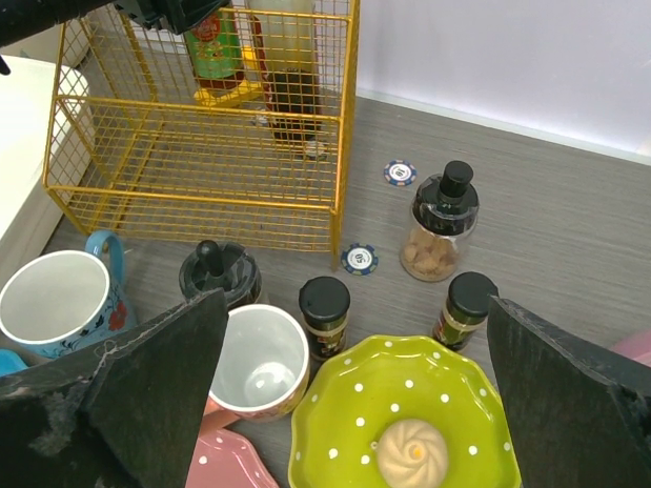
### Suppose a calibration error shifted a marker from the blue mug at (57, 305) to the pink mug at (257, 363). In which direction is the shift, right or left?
Right.

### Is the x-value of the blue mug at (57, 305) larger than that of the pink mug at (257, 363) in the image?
No.

